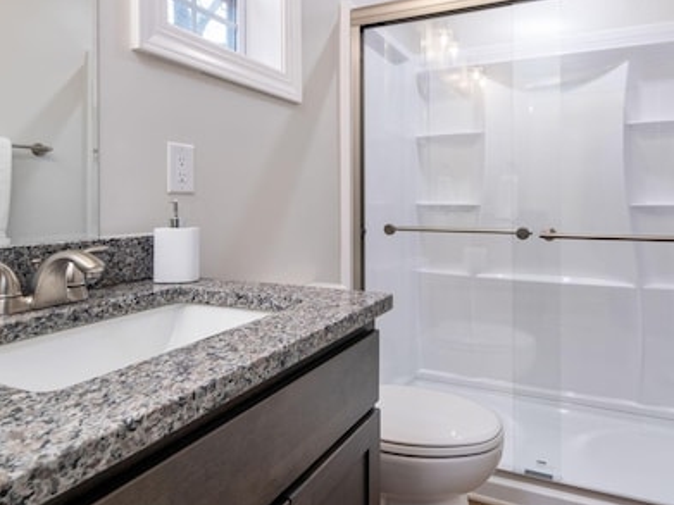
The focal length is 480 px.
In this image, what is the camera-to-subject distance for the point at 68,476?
1.24 ft

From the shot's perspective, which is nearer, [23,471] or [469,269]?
[23,471]

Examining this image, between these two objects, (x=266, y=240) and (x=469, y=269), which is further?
(x=469, y=269)

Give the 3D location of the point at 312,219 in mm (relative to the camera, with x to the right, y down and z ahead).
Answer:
(-81, -126, 1797)

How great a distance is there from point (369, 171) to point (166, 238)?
112 centimetres

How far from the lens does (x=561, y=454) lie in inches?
69.7

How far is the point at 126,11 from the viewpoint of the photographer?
108 centimetres

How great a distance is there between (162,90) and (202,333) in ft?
1.97

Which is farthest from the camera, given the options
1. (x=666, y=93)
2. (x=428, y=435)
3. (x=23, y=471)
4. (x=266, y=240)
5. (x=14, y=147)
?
(x=666, y=93)

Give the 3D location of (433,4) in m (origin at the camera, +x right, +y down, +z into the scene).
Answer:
(0.38, -0.96, 1.77)

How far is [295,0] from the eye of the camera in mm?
1596

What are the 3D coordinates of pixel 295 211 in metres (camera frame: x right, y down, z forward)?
(-0.14, -0.15, 1.68)

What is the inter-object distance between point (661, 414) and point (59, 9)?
2419 millimetres

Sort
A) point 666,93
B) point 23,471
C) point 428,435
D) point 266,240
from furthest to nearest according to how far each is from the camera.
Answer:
point 666,93, point 266,240, point 428,435, point 23,471

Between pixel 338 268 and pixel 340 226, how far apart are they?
17 cm

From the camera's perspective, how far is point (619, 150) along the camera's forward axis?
1.97m

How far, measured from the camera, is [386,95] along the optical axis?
6.98 feet

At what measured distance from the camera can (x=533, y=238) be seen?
1.96 m

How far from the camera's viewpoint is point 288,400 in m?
0.64

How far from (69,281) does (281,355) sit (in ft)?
1.59

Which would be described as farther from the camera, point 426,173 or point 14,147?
point 426,173

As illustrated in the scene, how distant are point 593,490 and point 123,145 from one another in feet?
5.64

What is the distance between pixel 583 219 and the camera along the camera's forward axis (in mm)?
1926
